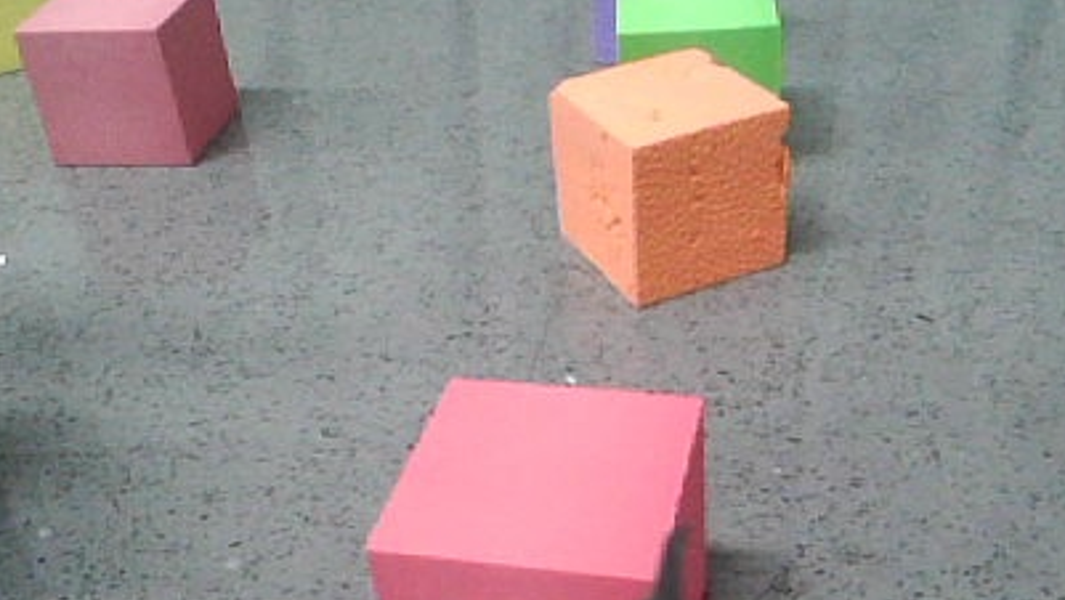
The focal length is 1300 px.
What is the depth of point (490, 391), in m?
0.309
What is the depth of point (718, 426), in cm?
39.0
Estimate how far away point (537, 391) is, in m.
0.307
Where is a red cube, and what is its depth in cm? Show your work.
Location: (123, 57)
Edges: (29, 75), (230, 68)
Size in the image = sqrt((230 - 29)**2 + (75 - 68)**2) = 201 px
True size ~ 8.3 cm
Distance = focal length * true size / size in the image = 1300 * 8.3 / 201 = 53.7 cm
